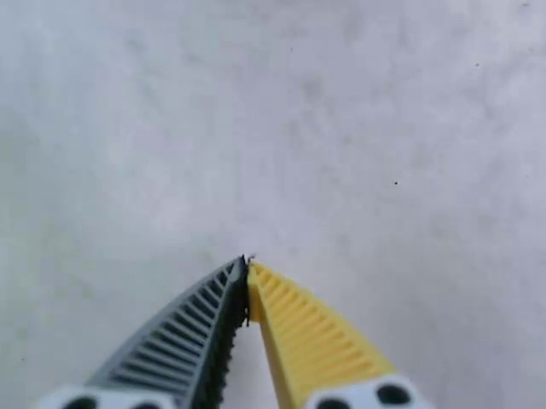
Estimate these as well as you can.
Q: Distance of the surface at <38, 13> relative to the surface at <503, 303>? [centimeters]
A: ~24.9 cm
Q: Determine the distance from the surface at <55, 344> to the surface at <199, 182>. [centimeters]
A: ~8.8 cm
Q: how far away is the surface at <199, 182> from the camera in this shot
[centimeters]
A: ~16.6 cm
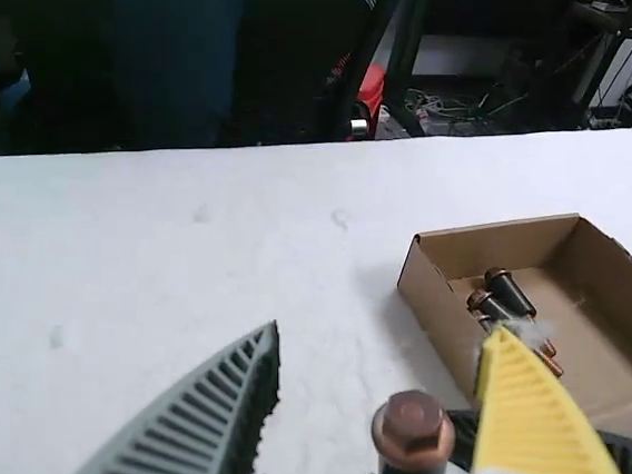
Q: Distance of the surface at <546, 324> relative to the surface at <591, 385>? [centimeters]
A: ~5.3 cm
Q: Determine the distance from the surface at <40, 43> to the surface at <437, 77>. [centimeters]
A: ~242.8 cm
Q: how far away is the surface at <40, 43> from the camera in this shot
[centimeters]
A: ~57.7 cm
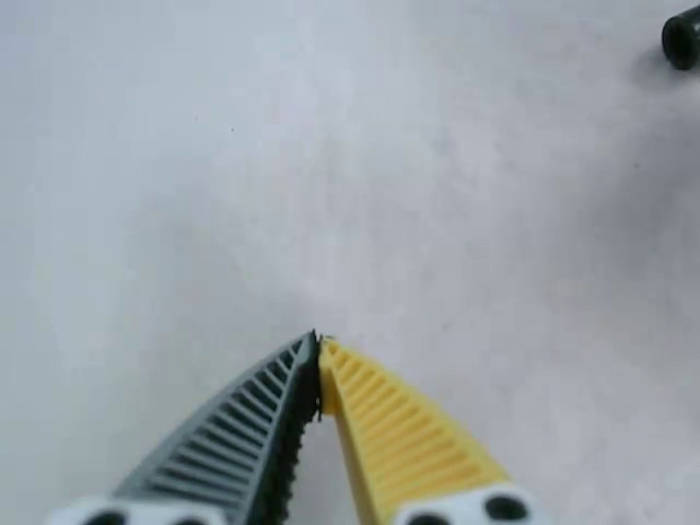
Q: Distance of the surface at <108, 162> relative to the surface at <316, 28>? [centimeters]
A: ~12.5 cm
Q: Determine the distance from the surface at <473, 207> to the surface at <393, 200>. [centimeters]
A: ~3.2 cm
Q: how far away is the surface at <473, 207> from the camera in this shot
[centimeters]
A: ~18.7 cm
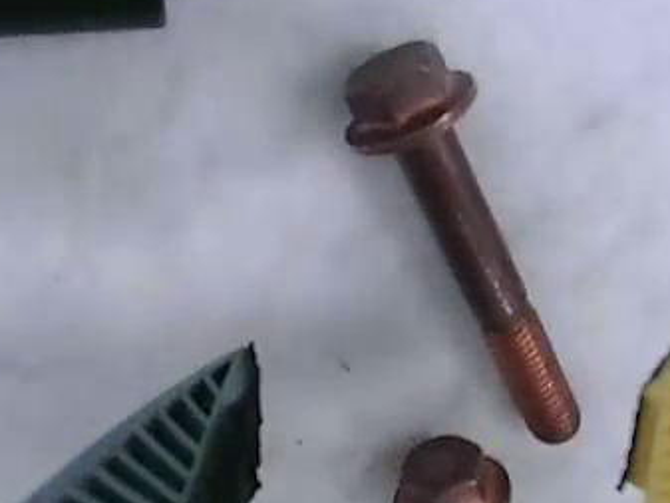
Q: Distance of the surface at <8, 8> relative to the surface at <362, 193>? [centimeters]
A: ~7.0 cm
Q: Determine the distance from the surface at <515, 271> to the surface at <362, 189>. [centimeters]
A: ~3.2 cm
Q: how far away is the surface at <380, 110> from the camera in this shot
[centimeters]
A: ~15.1 cm
